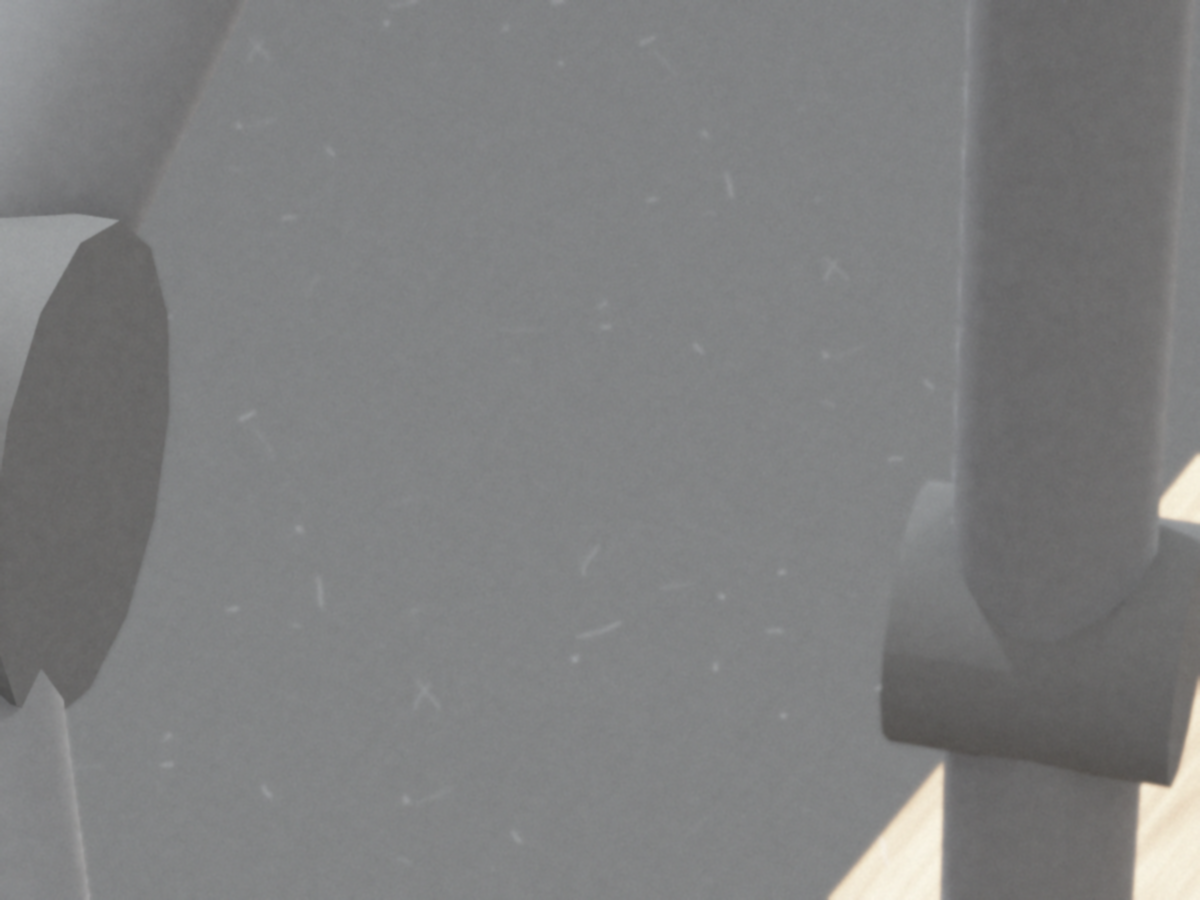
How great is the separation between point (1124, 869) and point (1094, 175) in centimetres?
18.3

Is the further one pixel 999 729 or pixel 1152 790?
pixel 1152 790

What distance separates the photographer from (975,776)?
923 mm

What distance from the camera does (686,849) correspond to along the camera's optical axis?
2248 millimetres

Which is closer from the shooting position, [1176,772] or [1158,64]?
[1158,64]

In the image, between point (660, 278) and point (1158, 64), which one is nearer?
point (1158, 64)

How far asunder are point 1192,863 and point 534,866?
1.186 meters

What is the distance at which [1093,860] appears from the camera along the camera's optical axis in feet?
3.061

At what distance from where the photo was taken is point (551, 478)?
2.453 meters

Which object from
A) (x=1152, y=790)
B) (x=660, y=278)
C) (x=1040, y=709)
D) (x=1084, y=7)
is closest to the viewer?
(x=1084, y=7)

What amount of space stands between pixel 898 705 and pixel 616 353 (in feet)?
5.345

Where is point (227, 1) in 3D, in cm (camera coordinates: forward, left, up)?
(49.6, 3.9, 4.7)

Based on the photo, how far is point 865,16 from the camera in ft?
9.033

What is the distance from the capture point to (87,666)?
0.492 metres

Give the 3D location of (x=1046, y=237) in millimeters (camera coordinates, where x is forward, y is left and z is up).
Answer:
(829, -79, 38)

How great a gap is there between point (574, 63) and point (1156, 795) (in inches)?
65.83

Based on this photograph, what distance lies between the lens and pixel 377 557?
7.909 feet

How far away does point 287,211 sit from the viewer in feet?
8.628

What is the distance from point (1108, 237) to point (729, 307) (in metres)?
1.727

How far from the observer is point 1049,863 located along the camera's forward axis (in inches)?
36.63

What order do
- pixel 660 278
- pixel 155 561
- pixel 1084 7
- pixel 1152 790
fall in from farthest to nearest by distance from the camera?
pixel 660 278, pixel 155 561, pixel 1152 790, pixel 1084 7

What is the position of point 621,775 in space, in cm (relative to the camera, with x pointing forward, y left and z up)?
(228.7, -1.0, -15.9)
